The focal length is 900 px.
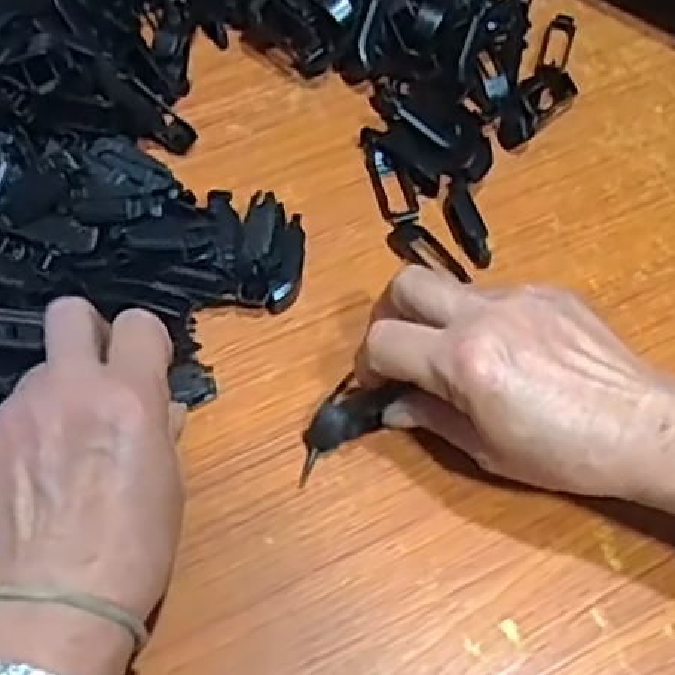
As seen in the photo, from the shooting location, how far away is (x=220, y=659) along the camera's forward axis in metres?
0.360

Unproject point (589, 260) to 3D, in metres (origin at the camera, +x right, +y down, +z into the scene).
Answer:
(0.134, -0.041, 0.475)

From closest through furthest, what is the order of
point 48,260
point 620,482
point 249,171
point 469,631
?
point 620,482 → point 469,631 → point 48,260 → point 249,171

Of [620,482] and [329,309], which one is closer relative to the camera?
[620,482]

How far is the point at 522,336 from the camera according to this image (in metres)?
0.346

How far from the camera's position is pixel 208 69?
549 millimetres

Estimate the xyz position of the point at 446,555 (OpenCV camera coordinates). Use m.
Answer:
(0.047, 0.094, 0.385)

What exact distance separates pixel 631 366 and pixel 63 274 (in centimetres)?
25.3

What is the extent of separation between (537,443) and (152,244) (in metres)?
0.209

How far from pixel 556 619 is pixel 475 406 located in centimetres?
10.3

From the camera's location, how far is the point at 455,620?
14.58 inches

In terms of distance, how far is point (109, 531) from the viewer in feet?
1.052

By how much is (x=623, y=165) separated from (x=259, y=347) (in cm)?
23.7

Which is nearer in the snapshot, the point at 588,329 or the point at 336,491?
the point at 588,329

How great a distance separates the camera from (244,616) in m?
0.369

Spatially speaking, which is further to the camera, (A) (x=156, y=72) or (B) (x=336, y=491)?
(A) (x=156, y=72)

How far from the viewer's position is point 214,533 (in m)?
0.390

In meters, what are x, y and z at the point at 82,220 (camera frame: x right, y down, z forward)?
(-0.122, -0.056, 0.436)

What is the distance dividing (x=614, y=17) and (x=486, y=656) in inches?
16.54

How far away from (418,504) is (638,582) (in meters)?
0.100

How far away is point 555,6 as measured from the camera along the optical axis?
587mm

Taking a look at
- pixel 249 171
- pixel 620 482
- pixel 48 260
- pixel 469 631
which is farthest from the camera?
pixel 249 171

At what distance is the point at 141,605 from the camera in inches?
12.55
